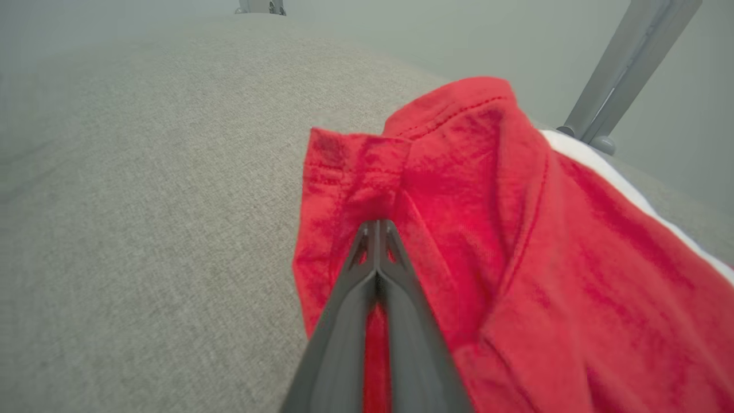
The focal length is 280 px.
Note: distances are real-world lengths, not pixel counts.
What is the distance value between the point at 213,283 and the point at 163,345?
0.030m

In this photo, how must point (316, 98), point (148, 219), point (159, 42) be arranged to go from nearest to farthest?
point (148, 219), point (316, 98), point (159, 42)

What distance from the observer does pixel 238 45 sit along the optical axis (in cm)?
32.6

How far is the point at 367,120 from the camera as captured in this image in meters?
0.217

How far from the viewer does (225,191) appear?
166 mm

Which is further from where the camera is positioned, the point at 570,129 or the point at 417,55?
the point at 417,55

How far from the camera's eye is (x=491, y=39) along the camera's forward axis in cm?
47.6

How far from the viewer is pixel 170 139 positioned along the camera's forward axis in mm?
198

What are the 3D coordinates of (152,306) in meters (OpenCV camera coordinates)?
(-0.094, 0.044, 0.122)

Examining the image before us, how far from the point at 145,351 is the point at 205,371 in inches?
1.17

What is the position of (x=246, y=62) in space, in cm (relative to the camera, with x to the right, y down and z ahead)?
(-12.3, -15.0, 28.9)

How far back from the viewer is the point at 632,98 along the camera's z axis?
380 mm

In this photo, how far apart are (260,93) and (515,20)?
0.430 meters

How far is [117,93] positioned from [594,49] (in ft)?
1.896

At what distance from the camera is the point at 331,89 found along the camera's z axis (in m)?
0.252

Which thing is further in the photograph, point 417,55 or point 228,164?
point 417,55

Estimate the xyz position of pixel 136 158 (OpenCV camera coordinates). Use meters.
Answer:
(-0.154, -0.032, 0.184)

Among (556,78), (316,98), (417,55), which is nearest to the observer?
(316,98)

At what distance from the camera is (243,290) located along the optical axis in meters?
0.128

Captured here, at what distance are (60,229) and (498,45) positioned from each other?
59.2cm

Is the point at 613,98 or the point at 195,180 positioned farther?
the point at 613,98

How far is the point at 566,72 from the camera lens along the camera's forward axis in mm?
422

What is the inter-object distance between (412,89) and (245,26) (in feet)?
0.905
